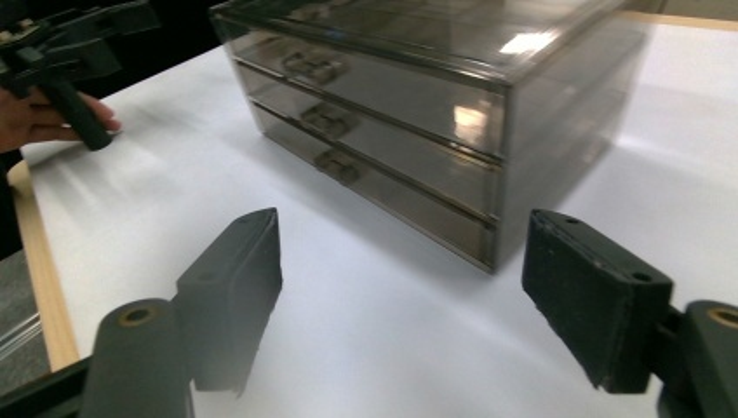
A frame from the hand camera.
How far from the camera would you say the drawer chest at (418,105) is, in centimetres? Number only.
15.9
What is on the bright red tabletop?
The tabletop is white, not red.
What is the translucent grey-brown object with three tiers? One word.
Drawers
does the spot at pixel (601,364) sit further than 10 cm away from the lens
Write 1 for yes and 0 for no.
0
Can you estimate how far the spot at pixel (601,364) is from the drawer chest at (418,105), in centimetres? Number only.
11.6
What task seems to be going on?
Unclear; perhaps opening or closing a drawer.
